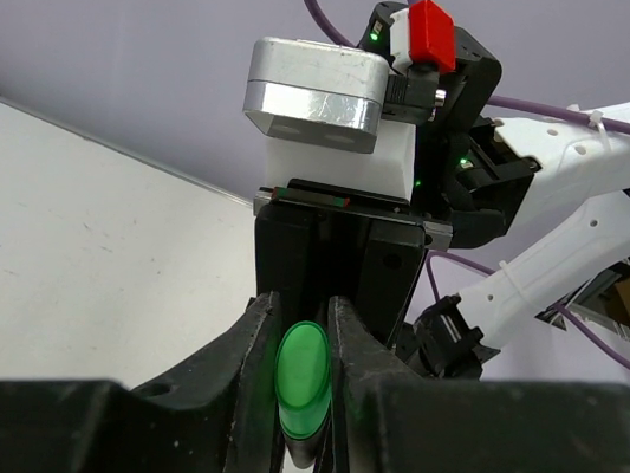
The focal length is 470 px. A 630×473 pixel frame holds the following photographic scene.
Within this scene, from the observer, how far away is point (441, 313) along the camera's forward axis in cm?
51.4

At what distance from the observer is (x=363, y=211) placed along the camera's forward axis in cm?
17.7

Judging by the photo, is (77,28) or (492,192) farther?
(77,28)

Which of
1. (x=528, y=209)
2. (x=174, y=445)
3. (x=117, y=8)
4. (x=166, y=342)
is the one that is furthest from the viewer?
(x=117, y=8)

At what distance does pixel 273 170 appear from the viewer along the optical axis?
7.39 inches

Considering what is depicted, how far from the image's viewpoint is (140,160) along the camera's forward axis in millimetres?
724

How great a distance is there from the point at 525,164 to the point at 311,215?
179 millimetres

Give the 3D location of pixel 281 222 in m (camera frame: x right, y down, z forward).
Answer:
(-0.012, -0.005, 0.171)

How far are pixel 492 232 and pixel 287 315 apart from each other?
0.16 metres

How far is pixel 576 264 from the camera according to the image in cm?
43.5

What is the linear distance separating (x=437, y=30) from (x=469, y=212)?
5.46 inches

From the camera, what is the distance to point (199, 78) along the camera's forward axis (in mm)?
692

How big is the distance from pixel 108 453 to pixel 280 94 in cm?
11.9

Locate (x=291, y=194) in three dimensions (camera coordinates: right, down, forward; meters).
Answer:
(-0.009, -0.016, 0.181)

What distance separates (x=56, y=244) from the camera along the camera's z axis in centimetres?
55.2

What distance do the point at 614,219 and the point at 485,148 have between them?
0.20 metres

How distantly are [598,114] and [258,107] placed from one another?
0.28 meters

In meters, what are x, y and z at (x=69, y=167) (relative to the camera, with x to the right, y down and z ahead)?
(-0.342, -0.096, 0.652)

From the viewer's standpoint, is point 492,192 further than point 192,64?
No

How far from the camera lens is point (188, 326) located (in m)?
0.54

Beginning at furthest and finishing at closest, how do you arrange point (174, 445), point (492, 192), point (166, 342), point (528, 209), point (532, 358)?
point (532, 358) > point (166, 342) > point (528, 209) > point (492, 192) > point (174, 445)

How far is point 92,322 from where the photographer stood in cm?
49.6

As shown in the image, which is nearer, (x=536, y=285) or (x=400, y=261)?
(x=400, y=261)
